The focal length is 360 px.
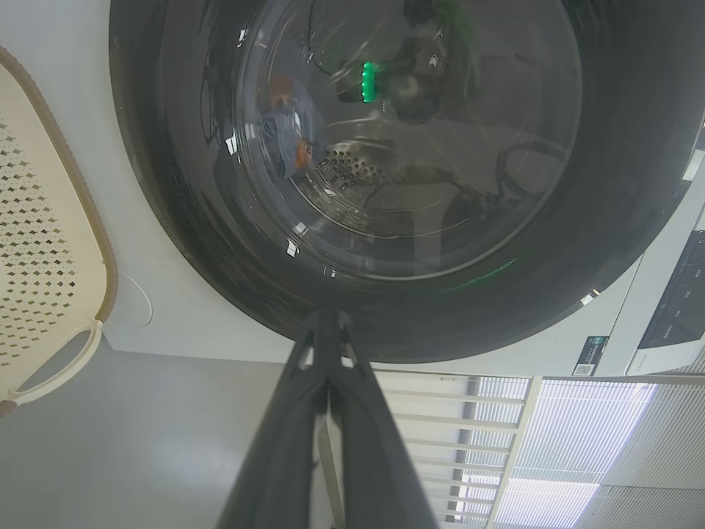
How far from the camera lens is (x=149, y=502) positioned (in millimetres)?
609

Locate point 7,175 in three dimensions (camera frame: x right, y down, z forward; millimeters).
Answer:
(-345, -89, 331)

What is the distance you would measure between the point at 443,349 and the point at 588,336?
0.165 m

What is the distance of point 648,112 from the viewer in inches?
9.85

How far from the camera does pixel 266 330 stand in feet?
1.479

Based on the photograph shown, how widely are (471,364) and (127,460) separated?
1.819ft

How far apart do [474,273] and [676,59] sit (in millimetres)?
213

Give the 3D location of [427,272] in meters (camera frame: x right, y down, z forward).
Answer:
(0.077, 0.009, 0.368)

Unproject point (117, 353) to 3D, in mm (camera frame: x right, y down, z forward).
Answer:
(-366, 140, 541)

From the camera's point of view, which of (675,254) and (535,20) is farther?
(675,254)

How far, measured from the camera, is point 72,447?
46.1cm

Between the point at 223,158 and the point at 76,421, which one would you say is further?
the point at 76,421

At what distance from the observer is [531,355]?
1.397ft

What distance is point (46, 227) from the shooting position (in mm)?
363

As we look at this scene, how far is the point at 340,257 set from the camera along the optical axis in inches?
15.07

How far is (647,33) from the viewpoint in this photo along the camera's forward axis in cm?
23.3

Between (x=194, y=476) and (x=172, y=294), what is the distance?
0.524 metres

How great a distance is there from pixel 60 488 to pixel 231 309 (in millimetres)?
329

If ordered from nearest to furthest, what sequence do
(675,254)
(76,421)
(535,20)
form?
1. (535,20)
2. (675,254)
3. (76,421)

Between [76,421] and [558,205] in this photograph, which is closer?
[558,205]

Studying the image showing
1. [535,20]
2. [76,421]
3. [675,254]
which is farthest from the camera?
[76,421]

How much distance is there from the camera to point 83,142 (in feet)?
1.112

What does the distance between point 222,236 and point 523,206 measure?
280 mm
